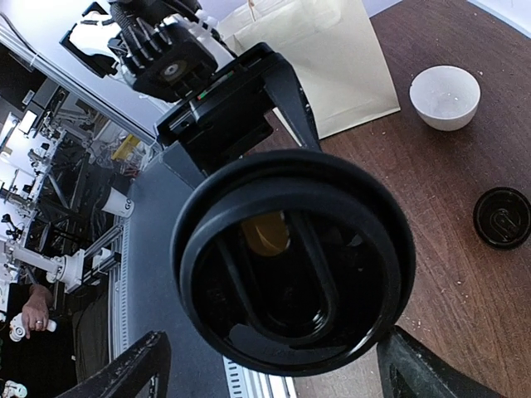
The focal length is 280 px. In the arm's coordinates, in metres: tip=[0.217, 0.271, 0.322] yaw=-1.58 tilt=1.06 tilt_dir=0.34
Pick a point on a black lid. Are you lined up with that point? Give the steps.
Black lid: pixel (502, 211)
Spot straight below the gripper: (274, 347)
Gap right in the image ≈ 0.187 m
Gap up in the image ≈ 0.131 m
Image right, in the arm's axes = (cos(yaw), sin(yaw)) = (cos(-1.58), sin(-1.58)) = (-0.009, -1.000)
Image up, in the arm's axes = (-sin(yaw), cos(yaw)) = (1.000, -0.009)
Move = gap right · image right + gap up · image up = 0.187 · (-0.009, -1.000) + 0.131 · (1.000, -0.009) = (0.129, -0.188) m
New position = tip + move = (0.217, 0.271) + (0.129, -0.188) = (0.346, 0.083) m
Length of the move = √(0.129² + (-0.188)²) = 0.228 m
Lined up (within 0.02 m)? 0.228 ≥ 0.02, so no
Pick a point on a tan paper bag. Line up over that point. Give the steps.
Tan paper bag: pixel (327, 39)
Spot straight below the gripper: (274, 347)
Gap right in the image ≈ 0.030 m
Gap up in the image ≈ 0.362 m
Image right, in the arm's axes = (cos(yaw), sin(yaw)) = (cos(-1.58), sin(-1.58)) = (-0.009, -1.000)
Image up, in the arm's axes = (-sin(yaw), cos(yaw)) = (1.000, -0.009)
Move = gap right · image right + gap up · image up = 0.030 · (-0.009, -1.000) + 0.362 · (1.000, -0.009) = (0.362, -0.033) m
New position = tip + move = (0.217, 0.271) + (0.362, -0.033) = (0.579, 0.238) m
Length of the move = √(0.362² + (-0.033)²) = 0.364 m
Lined up to begin with (within 0.02 m)? 0.364 ≥ 0.02, so no
